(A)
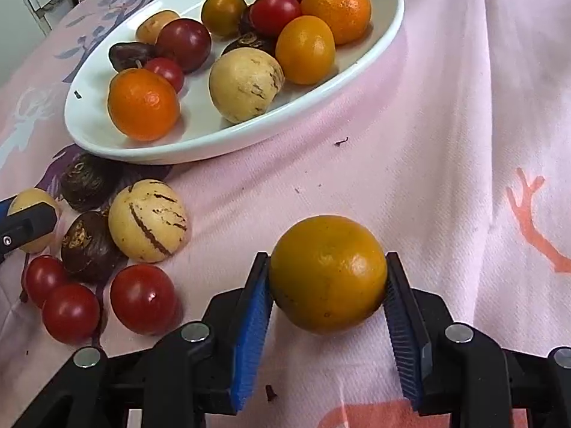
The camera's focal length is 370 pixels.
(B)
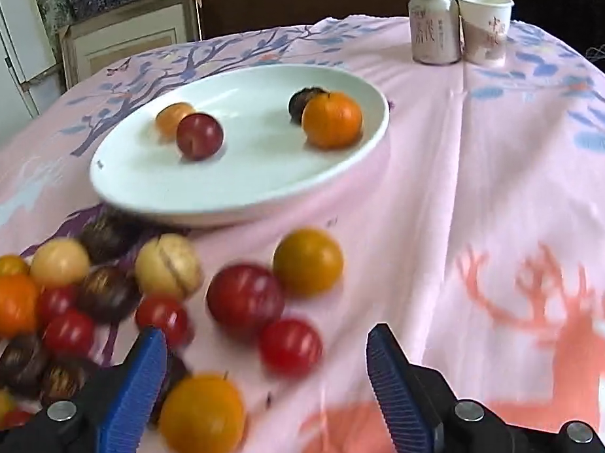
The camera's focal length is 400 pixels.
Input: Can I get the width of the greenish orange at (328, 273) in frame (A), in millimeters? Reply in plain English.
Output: The real width of the greenish orange at (328, 273) in frame (A) is roughly 35 mm.
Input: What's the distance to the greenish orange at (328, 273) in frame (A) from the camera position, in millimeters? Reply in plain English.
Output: The camera sees the greenish orange at (328, 273) in frame (A) at a depth of 99 mm.
